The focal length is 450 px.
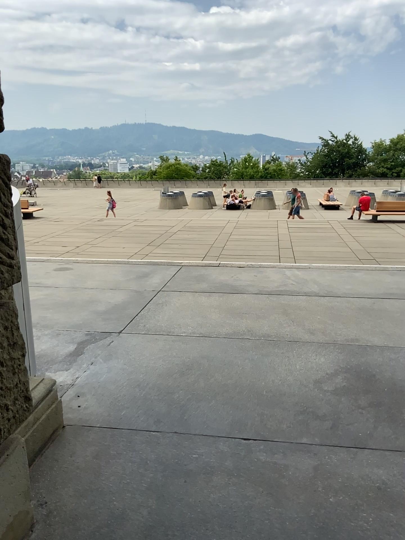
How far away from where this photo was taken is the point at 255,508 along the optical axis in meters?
1.85

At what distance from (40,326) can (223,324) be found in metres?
1.62

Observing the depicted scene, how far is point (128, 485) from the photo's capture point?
6.55 ft

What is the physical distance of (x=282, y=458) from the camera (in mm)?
2176

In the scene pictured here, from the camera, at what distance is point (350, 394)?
2760 millimetres

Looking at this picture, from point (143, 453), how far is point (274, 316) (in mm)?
2268

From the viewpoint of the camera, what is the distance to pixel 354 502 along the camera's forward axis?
189 centimetres

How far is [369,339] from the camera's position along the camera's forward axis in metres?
3.64

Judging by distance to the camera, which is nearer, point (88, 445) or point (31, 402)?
point (31, 402)

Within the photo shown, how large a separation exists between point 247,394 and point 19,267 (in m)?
1.69

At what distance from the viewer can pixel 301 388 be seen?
2846 millimetres

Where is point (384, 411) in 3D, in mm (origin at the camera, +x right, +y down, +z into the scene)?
(1036, 820, 2580)

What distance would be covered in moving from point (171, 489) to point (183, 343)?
5.51ft

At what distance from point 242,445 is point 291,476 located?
0.31m

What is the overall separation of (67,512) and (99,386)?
1.08 meters

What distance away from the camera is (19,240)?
1.62m

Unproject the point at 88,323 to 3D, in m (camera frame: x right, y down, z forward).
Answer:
(-1.04, 0.49, 4.07)

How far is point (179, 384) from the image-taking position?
2.93 metres

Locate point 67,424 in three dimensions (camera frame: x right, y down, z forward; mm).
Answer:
(-746, 855, 2469)
